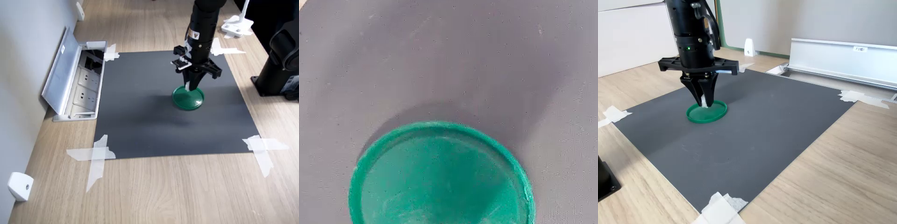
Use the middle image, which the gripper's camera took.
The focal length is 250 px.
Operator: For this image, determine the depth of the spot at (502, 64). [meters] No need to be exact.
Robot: 0.11 m, roughly.
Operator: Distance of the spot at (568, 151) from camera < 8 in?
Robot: Yep
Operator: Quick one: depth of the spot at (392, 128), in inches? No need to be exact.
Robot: About 4 in.
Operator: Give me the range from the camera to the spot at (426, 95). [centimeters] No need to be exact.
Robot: Depth: 11 cm.
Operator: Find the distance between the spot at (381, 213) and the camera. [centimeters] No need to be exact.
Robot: It's 10 cm away.
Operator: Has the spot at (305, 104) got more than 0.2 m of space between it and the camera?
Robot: Nope
